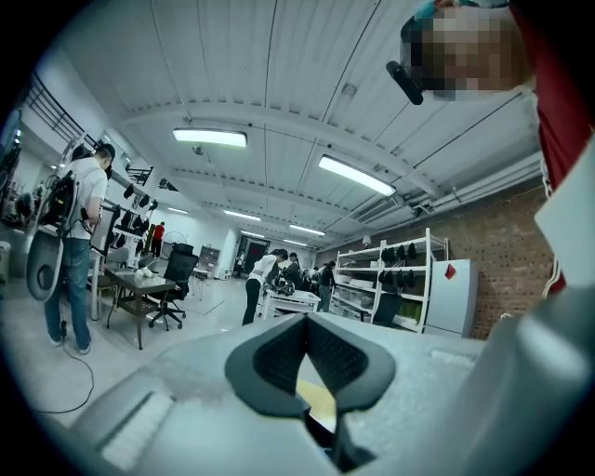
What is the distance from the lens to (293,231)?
445.5 centimetres

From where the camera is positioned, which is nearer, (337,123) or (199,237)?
(337,123)

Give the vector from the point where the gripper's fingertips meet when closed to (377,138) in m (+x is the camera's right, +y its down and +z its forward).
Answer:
(0.956, -1.318, 1.284)

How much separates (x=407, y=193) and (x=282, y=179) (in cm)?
245.7

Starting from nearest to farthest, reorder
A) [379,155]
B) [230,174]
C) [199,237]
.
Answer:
1. [379,155]
2. [230,174]
3. [199,237]

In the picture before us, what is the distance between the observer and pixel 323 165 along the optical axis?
1.650m

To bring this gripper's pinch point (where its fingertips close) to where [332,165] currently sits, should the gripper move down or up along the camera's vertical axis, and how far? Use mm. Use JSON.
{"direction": "up", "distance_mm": 989}

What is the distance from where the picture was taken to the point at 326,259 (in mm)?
4637

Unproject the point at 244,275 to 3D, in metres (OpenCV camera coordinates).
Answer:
(-2.062, 1.300, 4.822)

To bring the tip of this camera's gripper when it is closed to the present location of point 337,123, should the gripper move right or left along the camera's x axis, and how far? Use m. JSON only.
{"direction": "right", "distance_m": 0.423}

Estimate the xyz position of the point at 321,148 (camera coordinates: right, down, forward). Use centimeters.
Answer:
(29.3, -131.2, 177.9)

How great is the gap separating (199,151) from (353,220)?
11.852 ft

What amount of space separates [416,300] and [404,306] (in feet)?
0.736

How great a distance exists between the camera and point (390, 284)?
200.7cm

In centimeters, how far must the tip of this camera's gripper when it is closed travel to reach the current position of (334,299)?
413.6

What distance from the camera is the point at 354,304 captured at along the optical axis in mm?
2774

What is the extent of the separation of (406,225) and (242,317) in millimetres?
3801

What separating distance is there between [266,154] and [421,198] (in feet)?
9.093

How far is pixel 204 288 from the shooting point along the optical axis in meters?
3.262

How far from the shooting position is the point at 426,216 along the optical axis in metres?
2.097

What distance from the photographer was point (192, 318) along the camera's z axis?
5.435 ft

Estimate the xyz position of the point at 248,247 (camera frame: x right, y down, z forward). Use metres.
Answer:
(-1.905, 0.283, 4.955)

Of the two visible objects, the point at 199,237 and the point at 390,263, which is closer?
the point at 390,263

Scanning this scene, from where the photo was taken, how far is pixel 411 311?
1663 millimetres

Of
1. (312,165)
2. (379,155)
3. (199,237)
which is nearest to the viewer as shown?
(379,155)

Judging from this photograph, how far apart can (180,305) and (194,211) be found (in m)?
3.440

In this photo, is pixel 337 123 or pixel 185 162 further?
pixel 185 162
